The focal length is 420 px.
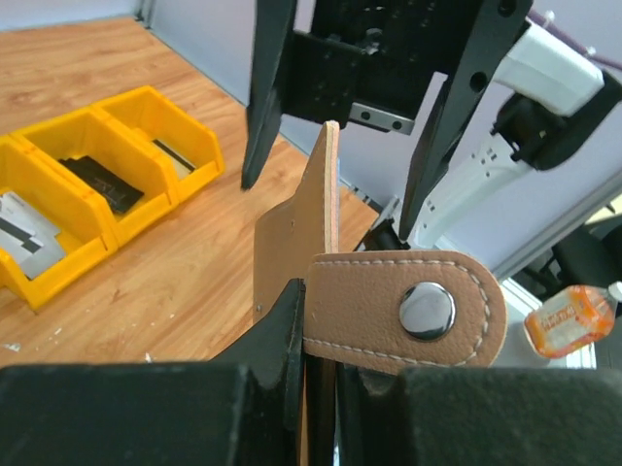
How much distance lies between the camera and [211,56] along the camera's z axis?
99.6cm

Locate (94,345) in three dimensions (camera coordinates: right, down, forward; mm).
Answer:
(-245, 128, 481)

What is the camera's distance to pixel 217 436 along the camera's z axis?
0.104ft

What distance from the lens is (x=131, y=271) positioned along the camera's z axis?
1.836 ft

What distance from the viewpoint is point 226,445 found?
3.2 cm

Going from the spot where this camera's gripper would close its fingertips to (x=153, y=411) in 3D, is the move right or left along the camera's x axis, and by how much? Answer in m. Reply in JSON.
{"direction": "left", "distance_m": 0.017}

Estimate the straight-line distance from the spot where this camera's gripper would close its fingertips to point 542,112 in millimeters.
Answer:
442

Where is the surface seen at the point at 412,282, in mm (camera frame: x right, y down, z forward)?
(19, 9, 78)

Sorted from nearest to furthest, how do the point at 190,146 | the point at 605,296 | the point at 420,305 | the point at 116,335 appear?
the point at 420,305 → the point at 116,335 → the point at 190,146 → the point at 605,296

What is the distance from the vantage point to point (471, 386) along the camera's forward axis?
0.033m

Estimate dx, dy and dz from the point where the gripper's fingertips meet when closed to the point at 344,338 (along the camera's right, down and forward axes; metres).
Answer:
(0.002, 0.002, -0.062)

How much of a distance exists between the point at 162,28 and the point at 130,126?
0.445 metres

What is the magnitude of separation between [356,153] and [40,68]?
0.615 m

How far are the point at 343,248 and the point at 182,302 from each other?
31.9cm

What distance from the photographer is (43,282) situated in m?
0.460

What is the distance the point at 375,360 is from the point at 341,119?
0.193 metres

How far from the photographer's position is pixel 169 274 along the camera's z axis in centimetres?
58.2

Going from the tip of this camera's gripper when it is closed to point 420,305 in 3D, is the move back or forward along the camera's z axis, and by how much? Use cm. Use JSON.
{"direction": "back", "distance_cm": 7.4}

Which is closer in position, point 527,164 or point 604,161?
point 527,164

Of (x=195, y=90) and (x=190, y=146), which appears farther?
(x=195, y=90)

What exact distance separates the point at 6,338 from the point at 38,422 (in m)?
0.521

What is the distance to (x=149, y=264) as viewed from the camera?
0.576 metres

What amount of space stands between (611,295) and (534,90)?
54.0cm

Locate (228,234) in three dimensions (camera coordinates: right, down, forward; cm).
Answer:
(-13.0, 0.2, 67.3)

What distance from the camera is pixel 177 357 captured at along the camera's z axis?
1.694 feet

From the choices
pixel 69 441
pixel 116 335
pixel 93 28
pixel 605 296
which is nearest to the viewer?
pixel 69 441

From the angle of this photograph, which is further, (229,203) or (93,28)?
(93,28)
